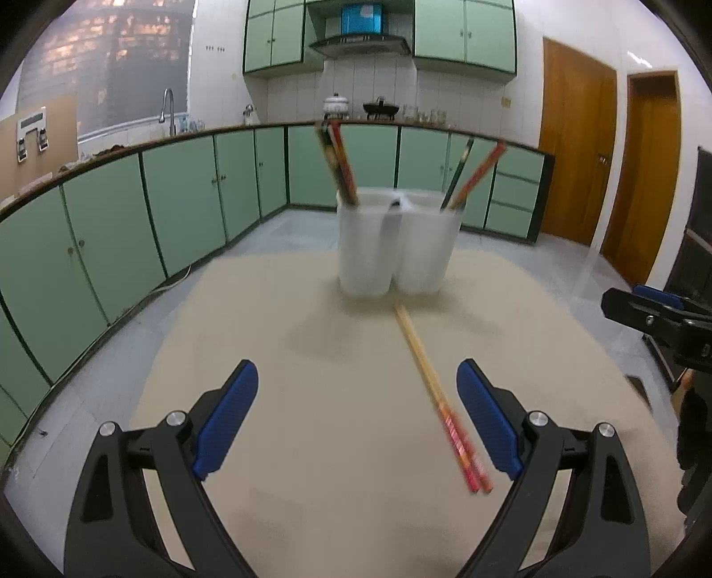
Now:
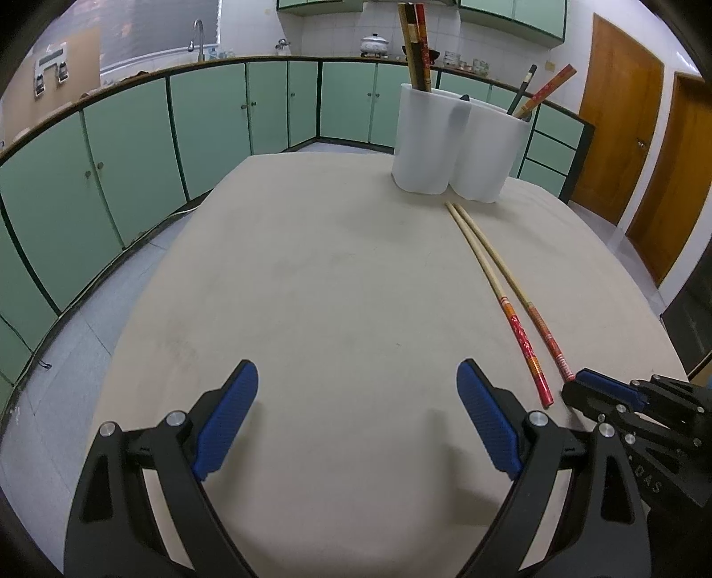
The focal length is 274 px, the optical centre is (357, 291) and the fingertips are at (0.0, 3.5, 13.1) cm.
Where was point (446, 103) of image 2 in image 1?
[375, 218]
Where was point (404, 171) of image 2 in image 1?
[347, 279]
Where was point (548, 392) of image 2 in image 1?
[476, 480]
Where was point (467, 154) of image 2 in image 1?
[405, 255]
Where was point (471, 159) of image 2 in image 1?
[409, 259]
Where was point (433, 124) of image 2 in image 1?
[366, 238]
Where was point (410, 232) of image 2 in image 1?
[351, 347]
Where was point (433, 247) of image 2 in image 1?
[373, 358]
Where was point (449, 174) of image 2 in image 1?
[390, 274]
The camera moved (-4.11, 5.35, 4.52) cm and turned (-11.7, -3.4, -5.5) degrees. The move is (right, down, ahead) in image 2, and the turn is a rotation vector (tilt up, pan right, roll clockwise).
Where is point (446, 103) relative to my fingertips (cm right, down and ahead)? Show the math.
In image 1: (375, 218)
Lens distortion: too large to triangulate
Depth ≈ 21.0 cm
Right of the camera ≈ 8.6 cm
Down from the camera ≈ -18.3 cm
From the fingertips = (right, down, depth) − fingertips = (8.6, -18.3, 21.0) − (0.0, 3.5, 13.1) = (8.6, -21.8, 7.9) cm
Between the fingers? no
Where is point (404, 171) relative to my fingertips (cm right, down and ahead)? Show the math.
In image 1: (347, 279)
Lens distortion: too large to triangulate
Depth ≈ 28.6 cm
Right of the camera ≈ 5.3 cm
Down from the camera ≈ -13.6 cm
From the fingertips = (right, down, depth) − fingertips = (5.3, -13.6, 28.6) − (0.0, 3.5, 13.1) = (5.3, -17.1, 15.5) cm
Between the fingers? no
